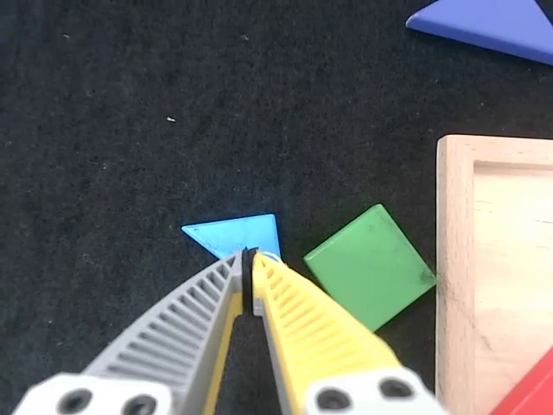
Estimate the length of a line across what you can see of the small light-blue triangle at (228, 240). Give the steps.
True size ≈ 2.8 cm
Edges: (200, 245), (277, 234)
Size in the image = sqrt((277 - 200)^2 + (245 - 234)^2) = 78 px
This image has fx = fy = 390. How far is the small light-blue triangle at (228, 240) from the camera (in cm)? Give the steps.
Distance from the camera = focal length * true size / size in the image = 390 * 2.8 / 78 = 14.0 cm
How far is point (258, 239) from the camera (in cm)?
14.0
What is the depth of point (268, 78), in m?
0.16
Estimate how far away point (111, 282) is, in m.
0.14
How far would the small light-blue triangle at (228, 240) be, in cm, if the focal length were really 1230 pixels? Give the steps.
Distance from the camera = focal length * true size / size in the image = 1230 * 2.8 / 78 = 44.2 cm
